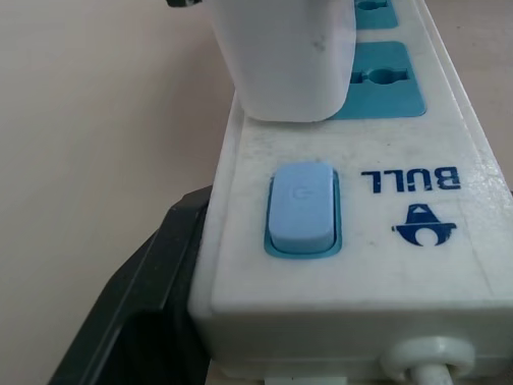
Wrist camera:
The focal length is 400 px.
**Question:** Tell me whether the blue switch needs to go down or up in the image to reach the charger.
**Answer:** Up

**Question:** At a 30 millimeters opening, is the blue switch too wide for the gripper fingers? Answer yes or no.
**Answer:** No

